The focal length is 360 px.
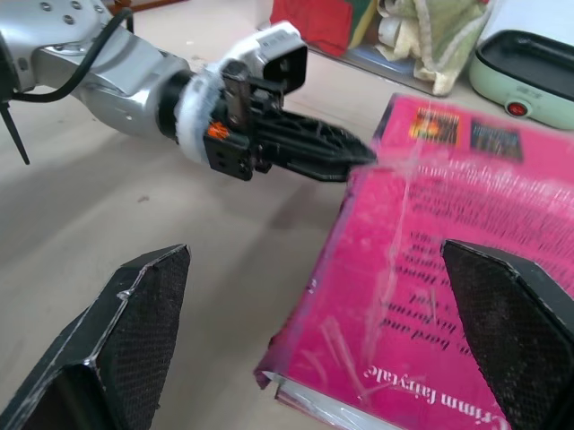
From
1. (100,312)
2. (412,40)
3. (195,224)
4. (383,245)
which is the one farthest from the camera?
(412,40)

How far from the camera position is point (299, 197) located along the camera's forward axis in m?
0.290

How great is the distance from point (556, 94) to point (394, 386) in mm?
439

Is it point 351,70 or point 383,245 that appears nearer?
point 383,245

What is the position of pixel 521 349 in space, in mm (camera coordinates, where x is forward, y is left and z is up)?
(68, -47, -26)

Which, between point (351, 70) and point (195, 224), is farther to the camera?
point (351, 70)

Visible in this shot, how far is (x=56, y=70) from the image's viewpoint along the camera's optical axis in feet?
0.687

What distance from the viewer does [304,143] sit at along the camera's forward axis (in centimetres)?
21.0

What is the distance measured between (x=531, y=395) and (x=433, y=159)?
0.180 metres

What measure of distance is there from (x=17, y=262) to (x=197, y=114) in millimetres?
149

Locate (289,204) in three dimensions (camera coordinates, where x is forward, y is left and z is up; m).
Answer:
(0.283, -0.006, 0.008)

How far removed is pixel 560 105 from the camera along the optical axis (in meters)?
0.410

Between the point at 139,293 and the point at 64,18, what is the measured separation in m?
0.213

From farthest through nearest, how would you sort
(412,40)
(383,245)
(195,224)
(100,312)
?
(412,40)
(195,224)
(383,245)
(100,312)

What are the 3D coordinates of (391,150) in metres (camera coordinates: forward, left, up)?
(0.228, -0.071, 0.041)

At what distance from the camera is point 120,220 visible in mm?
254

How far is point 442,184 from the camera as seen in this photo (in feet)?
0.680

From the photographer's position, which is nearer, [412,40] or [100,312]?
[100,312]

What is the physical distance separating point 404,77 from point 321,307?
39.8 centimetres

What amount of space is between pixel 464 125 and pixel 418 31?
0.767 feet

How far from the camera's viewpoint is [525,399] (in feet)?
0.219

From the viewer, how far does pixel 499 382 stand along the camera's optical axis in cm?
7.4

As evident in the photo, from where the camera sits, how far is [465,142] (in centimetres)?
23.8
